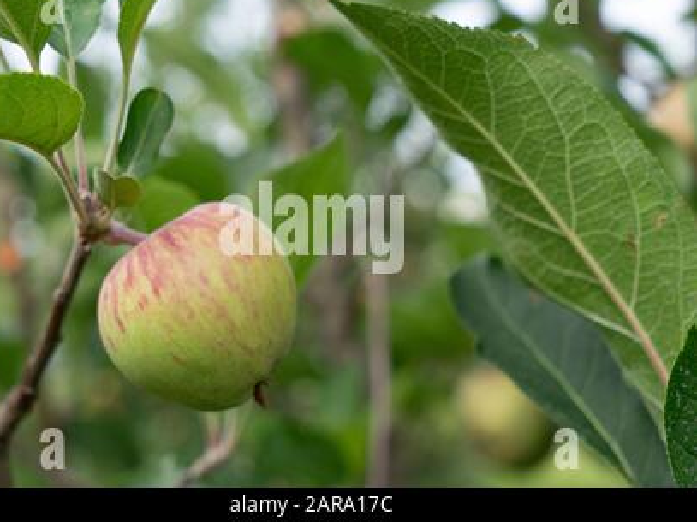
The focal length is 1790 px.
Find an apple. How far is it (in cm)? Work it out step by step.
Pixel: (199, 310)
Edges: (139, 385), (266, 228)
Span in pixels = sqrt((266 - 139)**2 + (385 - 228)**2) = 202 px
Real span ~ 5.2 cm
Distance from the camera = focal length * real span / span in pixels = 1790 * 5.2 / 202 = 46.1 cm
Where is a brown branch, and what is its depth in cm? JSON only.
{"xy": [29, 380], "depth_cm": 50.2}
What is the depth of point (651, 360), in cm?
50.6
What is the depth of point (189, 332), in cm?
45.8
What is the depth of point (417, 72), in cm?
49.1
